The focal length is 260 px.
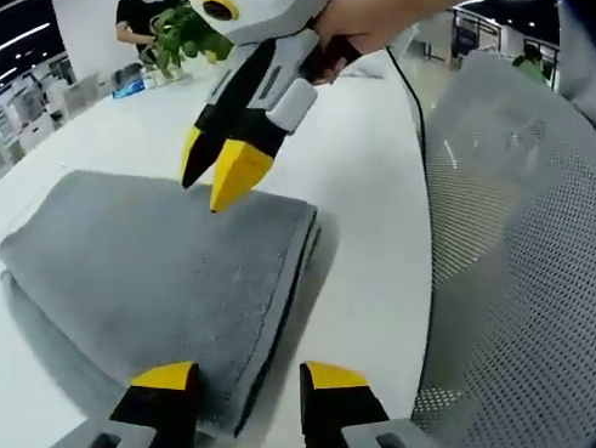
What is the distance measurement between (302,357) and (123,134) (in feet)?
1.632

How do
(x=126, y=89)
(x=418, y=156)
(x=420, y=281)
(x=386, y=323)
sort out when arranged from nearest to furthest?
(x=386, y=323)
(x=420, y=281)
(x=418, y=156)
(x=126, y=89)

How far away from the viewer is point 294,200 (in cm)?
20.1

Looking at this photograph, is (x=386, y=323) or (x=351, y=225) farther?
(x=351, y=225)

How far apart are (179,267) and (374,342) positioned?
0.135 meters

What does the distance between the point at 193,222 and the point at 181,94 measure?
0.529m

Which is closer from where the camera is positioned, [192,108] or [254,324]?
[254,324]

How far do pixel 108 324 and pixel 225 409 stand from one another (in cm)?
9.7

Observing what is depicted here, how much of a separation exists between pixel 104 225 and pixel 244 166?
0.510ft

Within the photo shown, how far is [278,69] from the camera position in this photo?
0.141 metres

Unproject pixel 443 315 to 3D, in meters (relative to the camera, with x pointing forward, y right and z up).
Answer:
(0.144, 0.100, -0.057)

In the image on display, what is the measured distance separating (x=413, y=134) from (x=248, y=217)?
28.2 cm

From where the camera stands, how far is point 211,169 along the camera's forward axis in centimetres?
26.2

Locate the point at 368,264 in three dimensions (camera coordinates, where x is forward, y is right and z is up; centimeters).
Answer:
(17.5, 5.0, -2.7)

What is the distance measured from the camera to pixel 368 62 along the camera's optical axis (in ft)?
1.883

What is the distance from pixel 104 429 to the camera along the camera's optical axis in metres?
0.035

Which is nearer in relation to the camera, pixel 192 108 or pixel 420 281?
pixel 420 281

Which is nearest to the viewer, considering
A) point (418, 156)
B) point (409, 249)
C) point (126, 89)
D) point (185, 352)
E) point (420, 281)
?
point (185, 352)

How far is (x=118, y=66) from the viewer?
211.4cm

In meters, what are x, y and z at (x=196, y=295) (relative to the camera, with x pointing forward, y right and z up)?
(0.143, -0.062, -0.043)

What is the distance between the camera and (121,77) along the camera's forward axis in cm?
68.1

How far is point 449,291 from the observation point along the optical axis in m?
0.155

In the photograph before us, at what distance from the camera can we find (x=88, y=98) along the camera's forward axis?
175.9 centimetres
